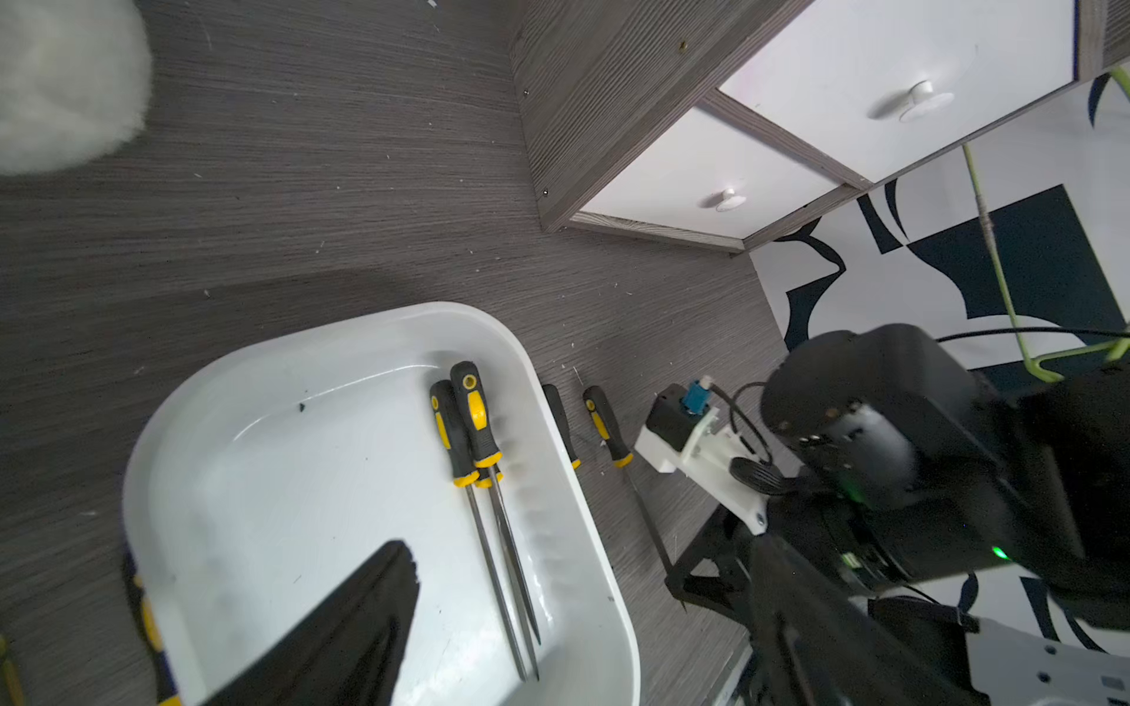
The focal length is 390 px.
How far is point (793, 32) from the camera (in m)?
0.208
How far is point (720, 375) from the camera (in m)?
0.461
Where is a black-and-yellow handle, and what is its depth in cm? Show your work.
Pixel: (594, 395)
Edges: (589, 387), (626, 465)
Size in the image = sqrt((626 - 589)^2 + (465 - 387)^2) = 86 px
Real size: about 6.7 cm
Depth = focal length * real size / size in the image = 390 * 6.7 / 86 = 30.4 cm
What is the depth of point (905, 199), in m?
0.520
